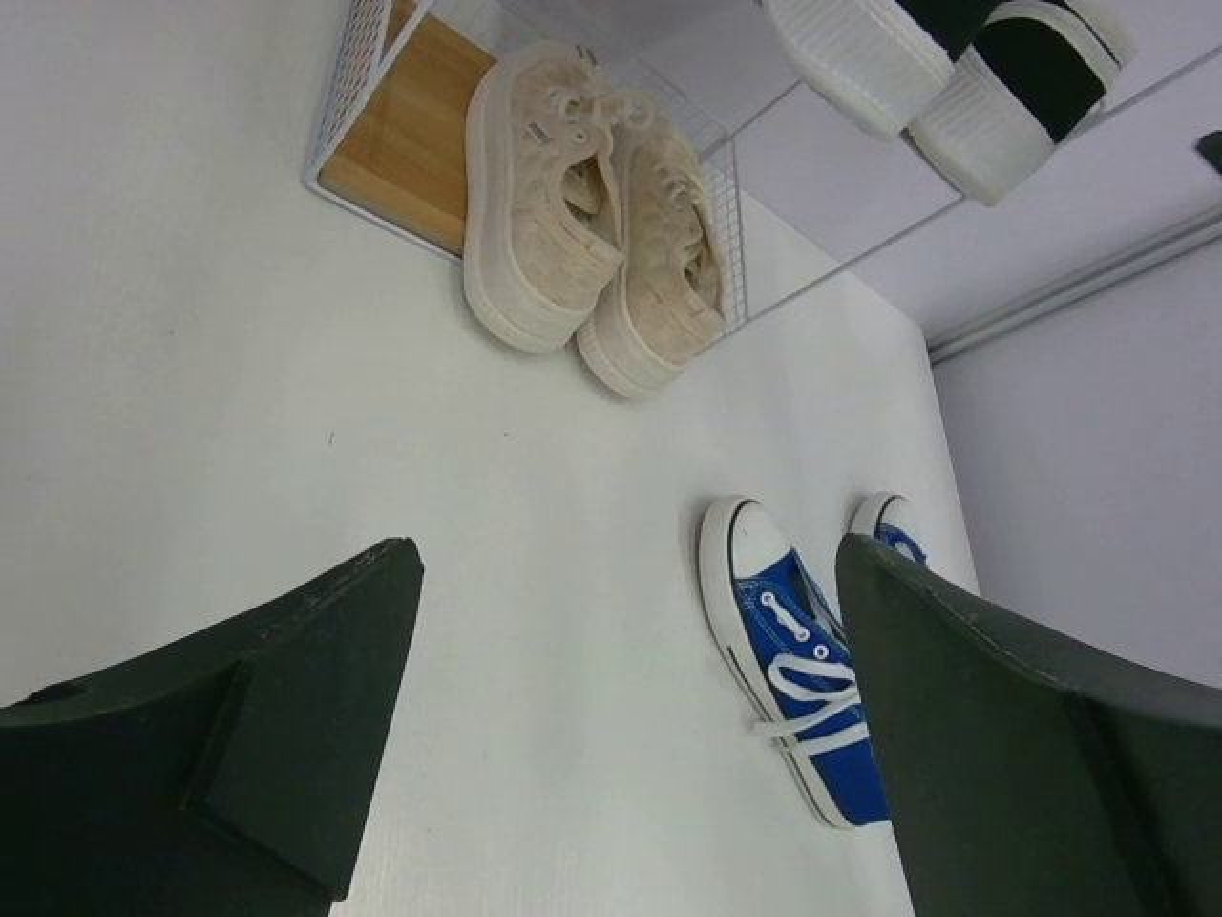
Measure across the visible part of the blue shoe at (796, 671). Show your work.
True size ≈ 24.7 cm
Endpoints: (716, 502), (867, 821)
Size in the image = sqrt((867 - 716)^2 + (821 - 502)^2) = 353 px
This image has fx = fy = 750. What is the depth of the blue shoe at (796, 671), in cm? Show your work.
Depth = focal length * true size / size in the image = 750 * 24.7 / 353 = 52.5 cm
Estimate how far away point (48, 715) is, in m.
0.062
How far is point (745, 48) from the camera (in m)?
0.649
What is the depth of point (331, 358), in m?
0.398
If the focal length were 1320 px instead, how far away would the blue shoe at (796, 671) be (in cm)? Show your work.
Depth = focal length * true size / size in the image = 1320 * 24.7 / 353 = 92.4 cm
